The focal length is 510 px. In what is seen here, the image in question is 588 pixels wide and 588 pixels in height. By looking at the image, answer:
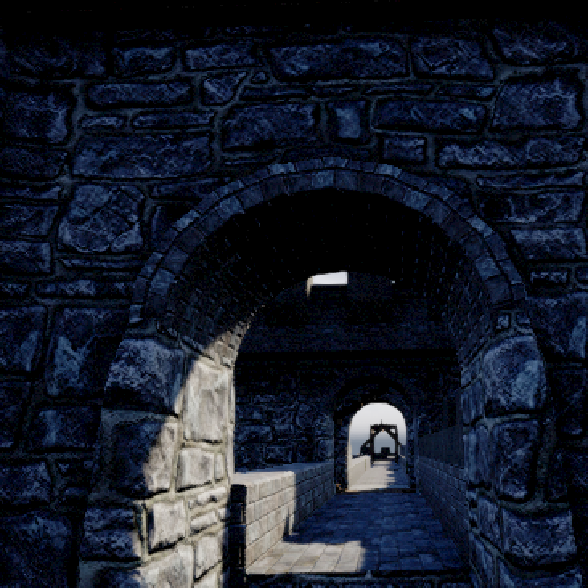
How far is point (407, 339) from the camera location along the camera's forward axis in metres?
15.6

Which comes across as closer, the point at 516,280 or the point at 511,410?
the point at 511,410

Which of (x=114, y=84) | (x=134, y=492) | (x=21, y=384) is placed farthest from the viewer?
(x=114, y=84)

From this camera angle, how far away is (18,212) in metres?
5.14

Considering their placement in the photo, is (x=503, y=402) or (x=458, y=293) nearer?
(x=503, y=402)

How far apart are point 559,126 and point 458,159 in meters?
0.98

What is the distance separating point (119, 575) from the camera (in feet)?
12.6

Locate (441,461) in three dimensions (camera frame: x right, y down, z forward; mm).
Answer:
(2631, 3001, 8607)

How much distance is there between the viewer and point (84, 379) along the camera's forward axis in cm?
463

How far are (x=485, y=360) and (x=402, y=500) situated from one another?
995cm

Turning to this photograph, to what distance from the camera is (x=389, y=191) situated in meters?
4.53

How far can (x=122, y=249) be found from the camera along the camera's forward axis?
492 centimetres

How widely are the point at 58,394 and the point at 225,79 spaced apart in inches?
125

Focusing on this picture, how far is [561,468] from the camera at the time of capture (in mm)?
3515

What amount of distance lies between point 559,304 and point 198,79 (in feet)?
12.7

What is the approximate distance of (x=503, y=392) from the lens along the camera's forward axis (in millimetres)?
3785

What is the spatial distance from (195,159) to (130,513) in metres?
3.07

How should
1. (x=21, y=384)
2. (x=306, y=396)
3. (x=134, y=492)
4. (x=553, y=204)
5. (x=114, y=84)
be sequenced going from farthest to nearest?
(x=306, y=396), (x=114, y=84), (x=21, y=384), (x=553, y=204), (x=134, y=492)

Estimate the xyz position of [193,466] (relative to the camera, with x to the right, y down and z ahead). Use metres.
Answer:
(-0.94, 1.68, 5.01)

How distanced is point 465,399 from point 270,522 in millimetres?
3420

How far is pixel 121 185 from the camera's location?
201 inches

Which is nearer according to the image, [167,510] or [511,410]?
[511,410]

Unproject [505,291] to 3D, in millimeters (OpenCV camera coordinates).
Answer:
(1769, -23, 4098)
